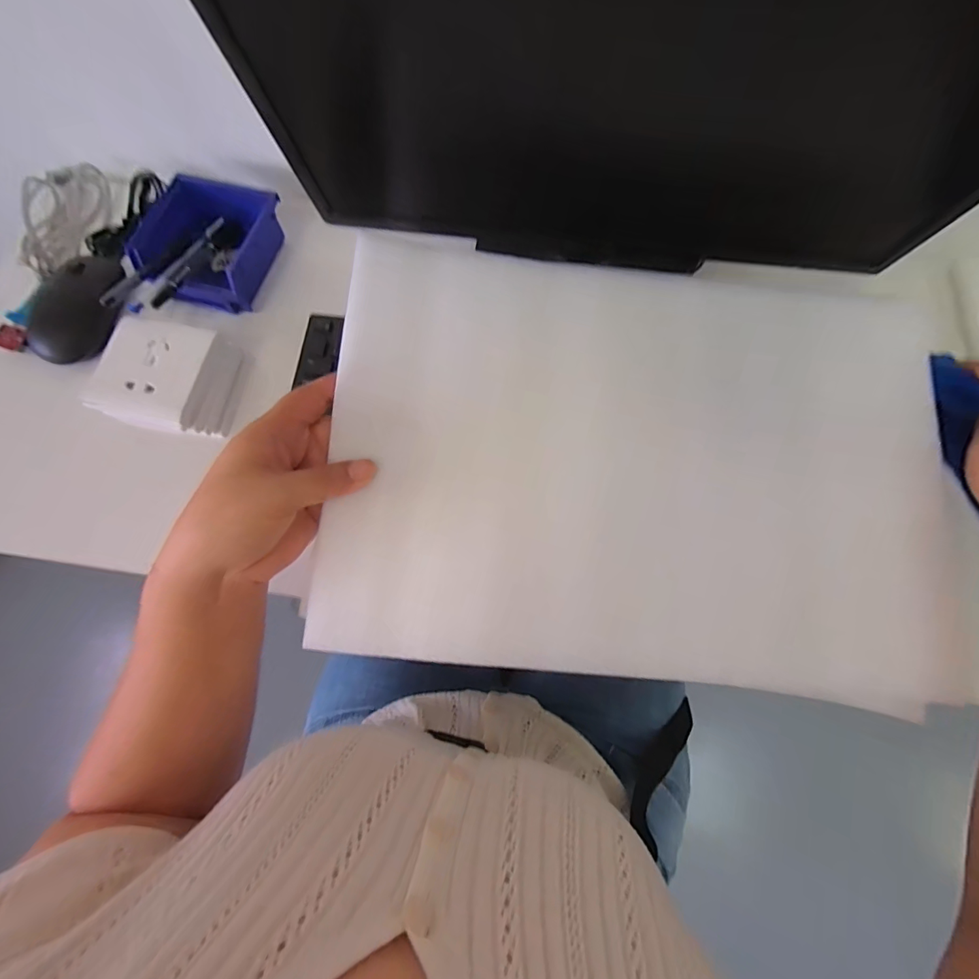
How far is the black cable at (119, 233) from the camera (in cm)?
45.8
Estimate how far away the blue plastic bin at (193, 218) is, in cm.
43.7
